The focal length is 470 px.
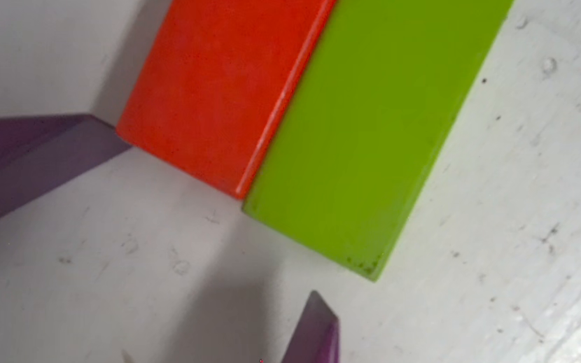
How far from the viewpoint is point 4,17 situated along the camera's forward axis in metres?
0.13

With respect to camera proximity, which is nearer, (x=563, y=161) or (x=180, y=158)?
(x=180, y=158)

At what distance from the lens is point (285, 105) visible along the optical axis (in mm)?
94

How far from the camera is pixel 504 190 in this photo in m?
0.12

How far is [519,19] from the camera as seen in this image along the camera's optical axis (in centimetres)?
12.2

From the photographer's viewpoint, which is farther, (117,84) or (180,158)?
(117,84)

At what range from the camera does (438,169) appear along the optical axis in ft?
0.39

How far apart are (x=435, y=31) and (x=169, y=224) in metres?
0.07

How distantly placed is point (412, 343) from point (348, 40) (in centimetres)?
6.9

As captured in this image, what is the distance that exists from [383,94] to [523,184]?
0.05m

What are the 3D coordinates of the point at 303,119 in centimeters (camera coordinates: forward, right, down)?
(9.3, 0.2, -1.1)

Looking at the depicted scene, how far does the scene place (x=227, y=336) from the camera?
11.8cm

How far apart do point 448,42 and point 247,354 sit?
80 mm

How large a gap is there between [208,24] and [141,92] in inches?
0.71

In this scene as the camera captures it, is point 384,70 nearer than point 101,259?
Yes

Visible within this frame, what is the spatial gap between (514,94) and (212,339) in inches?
3.69

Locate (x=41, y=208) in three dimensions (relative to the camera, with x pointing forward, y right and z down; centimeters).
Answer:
(12.4, -6.7, 0.7)

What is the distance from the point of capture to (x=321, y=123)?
92 mm

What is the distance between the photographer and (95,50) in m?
0.13

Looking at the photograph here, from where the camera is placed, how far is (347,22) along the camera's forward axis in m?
0.09

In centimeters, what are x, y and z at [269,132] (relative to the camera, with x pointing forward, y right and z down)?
(9.3, -0.4, -0.8)
